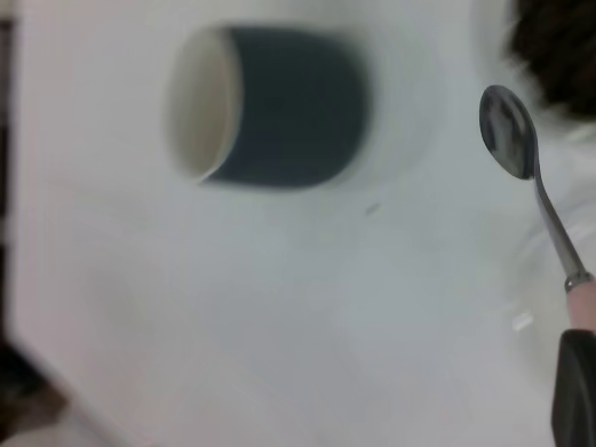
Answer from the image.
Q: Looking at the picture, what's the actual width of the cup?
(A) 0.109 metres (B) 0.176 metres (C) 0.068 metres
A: (A)
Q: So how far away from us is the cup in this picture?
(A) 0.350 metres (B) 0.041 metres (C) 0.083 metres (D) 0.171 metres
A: (A)
